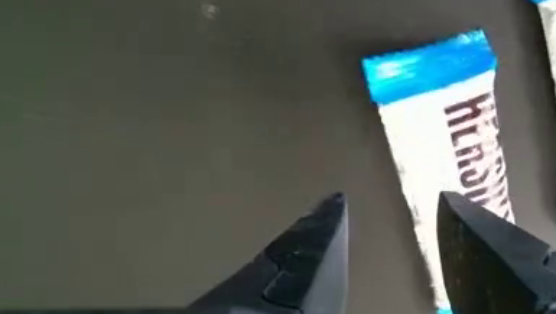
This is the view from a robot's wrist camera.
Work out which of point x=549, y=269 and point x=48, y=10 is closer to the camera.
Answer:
point x=549, y=269
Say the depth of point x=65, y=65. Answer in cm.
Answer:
12.8cm
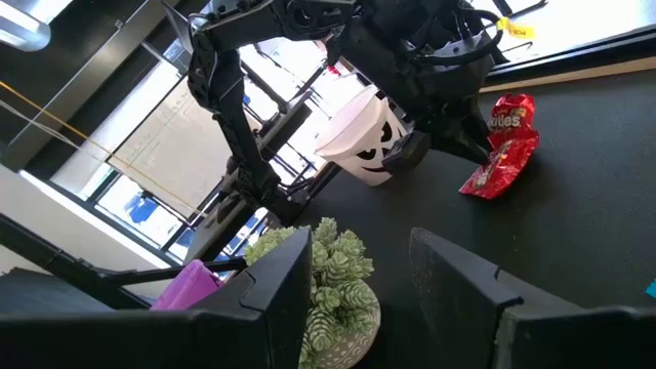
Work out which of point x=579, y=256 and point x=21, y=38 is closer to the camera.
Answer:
point x=579, y=256
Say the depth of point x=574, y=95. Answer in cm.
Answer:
34.9cm
